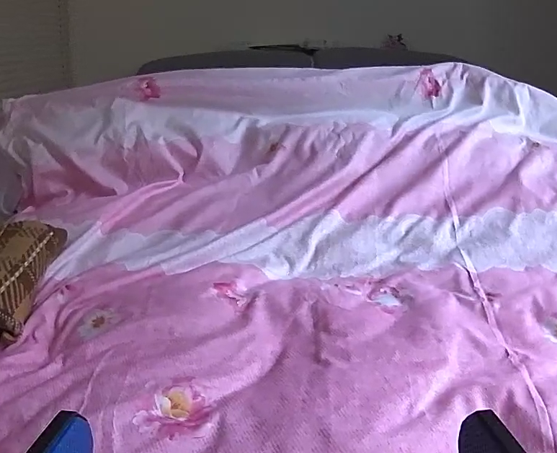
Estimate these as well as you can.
Measured in 3D, the distance from the spot at pixel (160, 49) to the spot at pixel (199, 315) is 2.248 m.
The spot at pixel (475, 373) lies at roughly 0.407 m from the camera.
The real-world distance between the spot at pixel (413, 33) and the spot at pixel (475, 373) is approximately 2.367 m.
